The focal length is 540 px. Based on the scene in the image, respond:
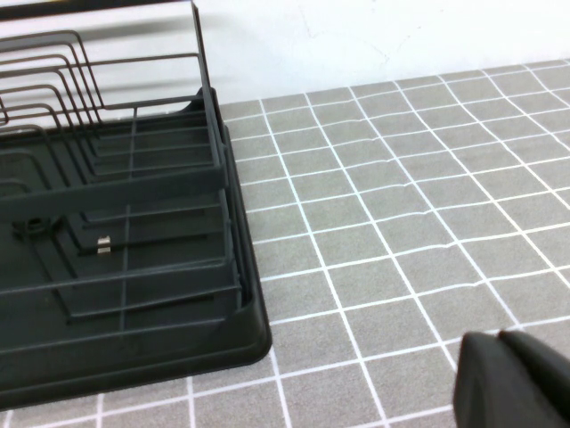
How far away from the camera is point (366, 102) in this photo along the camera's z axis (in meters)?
0.45

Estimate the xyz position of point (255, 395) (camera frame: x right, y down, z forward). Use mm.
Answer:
(-12, 75, 240)

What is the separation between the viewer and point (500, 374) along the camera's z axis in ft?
0.32

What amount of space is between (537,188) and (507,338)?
0.887ft

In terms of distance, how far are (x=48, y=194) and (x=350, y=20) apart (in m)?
0.32

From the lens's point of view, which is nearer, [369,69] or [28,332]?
[28,332]

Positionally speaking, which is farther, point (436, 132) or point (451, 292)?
point (436, 132)

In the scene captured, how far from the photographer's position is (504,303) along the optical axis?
10.82 inches

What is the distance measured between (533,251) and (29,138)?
1.234 ft

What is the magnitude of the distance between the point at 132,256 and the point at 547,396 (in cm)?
25.1

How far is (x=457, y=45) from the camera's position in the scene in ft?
1.56

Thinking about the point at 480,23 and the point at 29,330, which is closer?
the point at 29,330

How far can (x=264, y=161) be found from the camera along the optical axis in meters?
0.39

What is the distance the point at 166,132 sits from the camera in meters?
0.41

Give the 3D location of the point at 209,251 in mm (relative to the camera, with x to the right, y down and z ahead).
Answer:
(-42, 15, 307)

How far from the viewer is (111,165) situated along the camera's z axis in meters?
0.39

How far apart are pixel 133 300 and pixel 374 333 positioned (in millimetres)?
121

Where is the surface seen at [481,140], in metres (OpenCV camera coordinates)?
(0.145, -0.062, 0.399)

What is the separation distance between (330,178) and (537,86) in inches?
8.87

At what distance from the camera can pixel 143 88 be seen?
1.470ft

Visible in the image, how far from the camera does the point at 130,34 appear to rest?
1.379 ft
